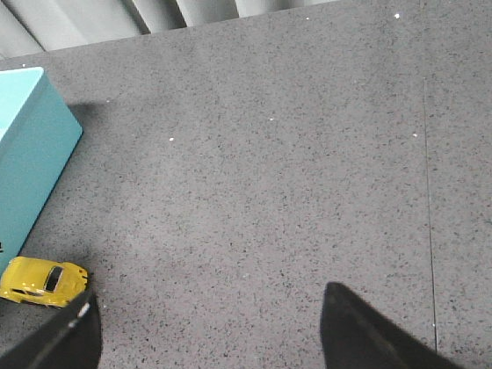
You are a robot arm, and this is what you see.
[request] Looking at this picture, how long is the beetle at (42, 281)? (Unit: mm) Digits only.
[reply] 96
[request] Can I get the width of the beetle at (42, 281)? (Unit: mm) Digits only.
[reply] 44
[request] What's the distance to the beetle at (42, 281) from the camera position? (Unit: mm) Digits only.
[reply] 430
